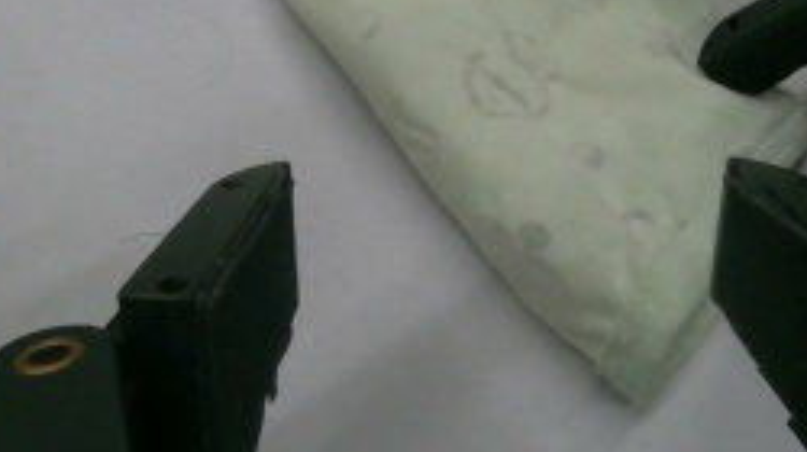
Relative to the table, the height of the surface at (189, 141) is zero inches.
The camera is five inches above the table.
